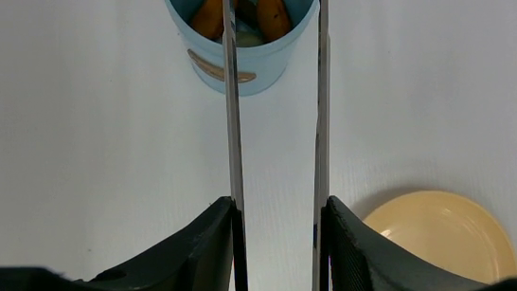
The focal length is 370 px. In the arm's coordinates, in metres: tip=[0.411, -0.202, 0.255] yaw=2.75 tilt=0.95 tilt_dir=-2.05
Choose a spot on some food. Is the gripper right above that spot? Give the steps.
Food: pixel (271, 13)
Spot straight below the gripper: (251, 192)
Offset right in the image ≈ 0.015 m
Offset up in the image ≈ 0.167 m
Image right, in the arm's axes = (cos(yaw), sin(yaw)) = (cos(2.75), sin(2.75)) = (-0.924, 0.382)
Image up, in the arm's axes = (-sin(yaw), cos(yaw)) = (-0.382, -0.924)
Move = offset right × image right + offset up × image up = 0.015 × (-0.924, 0.382) + 0.167 × (-0.382, -0.924) = (-0.078, -0.149) m
New position = tip + move = (0.411, -0.202) + (-0.078, -0.149) = (0.333, -0.351) m
Distance to move = √((-0.078)² + (-0.149)²) = 0.168 m
Lined up (within 0.02 m)? 0.168 ≥ 0.02, so no
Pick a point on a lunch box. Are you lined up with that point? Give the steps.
Lunch box: pixel (252, 67)
Spot straight below the gripper: (251, 192)
Offset right in the image ≈ -0.006 m
Offset up in the image ≈ 0.095 m
Image right, in the arm's axes = (cos(yaw), sin(yaw)) = (cos(2.75), sin(2.75)) = (-0.924, 0.382)
Image up, in the arm's axes = (-sin(yaw), cos(yaw)) = (-0.382, -0.924)
Move = offset right × image right + offset up × image up = -0.006 × (-0.924, 0.382) + 0.095 × (-0.382, -0.924) = (-0.031, -0.090) m
New position = tip + move = (0.411, -0.202) + (-0.031, -0.090) = (0.380, -0.292) m
Distance to move = √((-0.031)² + (-0.090)²) = 0.095 m
Lined up (within 0.02 m)? 0.095 ≥ 0.02, so no
